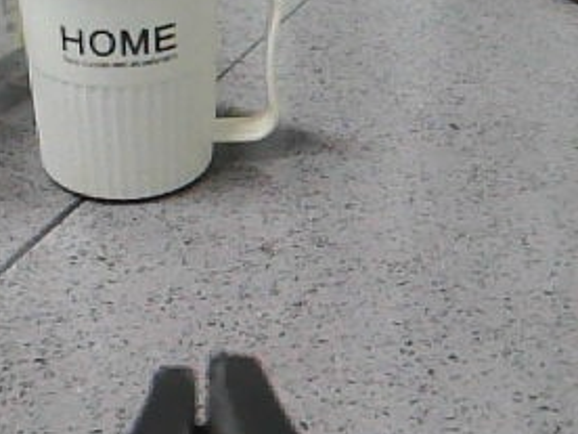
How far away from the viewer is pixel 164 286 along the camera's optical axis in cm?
37.7

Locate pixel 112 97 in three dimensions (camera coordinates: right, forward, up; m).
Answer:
(-0.068, 0.391, 0.046)

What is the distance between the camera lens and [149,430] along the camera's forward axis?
0.096 meters

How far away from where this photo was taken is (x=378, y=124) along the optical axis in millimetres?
483

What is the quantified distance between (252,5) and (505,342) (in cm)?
31.1

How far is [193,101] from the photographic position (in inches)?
16.17

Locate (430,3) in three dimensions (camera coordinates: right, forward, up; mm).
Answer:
(83, 609, 126)

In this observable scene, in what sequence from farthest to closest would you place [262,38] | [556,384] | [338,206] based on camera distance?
1. [262,38]
2. [338,206]
3. [556,384]

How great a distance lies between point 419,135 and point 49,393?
22.1cm

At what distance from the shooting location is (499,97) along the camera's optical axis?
510 millimetres

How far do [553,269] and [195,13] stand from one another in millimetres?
164

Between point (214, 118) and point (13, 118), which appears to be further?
point (13, 118)

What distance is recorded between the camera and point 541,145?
1.544ft

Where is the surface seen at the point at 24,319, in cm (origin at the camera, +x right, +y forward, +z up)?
(-9.3, 35.9, -3.6)

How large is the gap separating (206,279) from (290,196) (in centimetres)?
6.6

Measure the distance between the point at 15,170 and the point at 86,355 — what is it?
0.129 m

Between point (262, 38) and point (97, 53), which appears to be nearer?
point (97, 53)

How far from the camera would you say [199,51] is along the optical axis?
39.9 cm

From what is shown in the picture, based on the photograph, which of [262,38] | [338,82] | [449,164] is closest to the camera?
[449,164]

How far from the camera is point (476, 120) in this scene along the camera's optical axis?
48.8 cm

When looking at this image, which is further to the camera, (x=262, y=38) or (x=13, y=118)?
(x=262, y=38)

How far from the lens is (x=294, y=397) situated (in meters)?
0.332

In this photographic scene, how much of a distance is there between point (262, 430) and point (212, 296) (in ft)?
0.913
